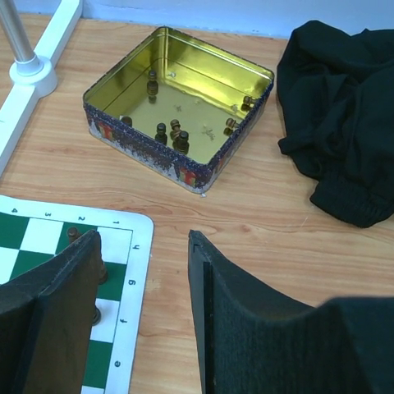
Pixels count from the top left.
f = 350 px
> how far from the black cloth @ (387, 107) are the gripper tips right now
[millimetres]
About 303 millimetres.
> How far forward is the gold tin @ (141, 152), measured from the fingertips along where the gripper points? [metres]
0.211 metres.
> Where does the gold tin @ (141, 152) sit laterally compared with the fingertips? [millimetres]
13 millimetres to the left.
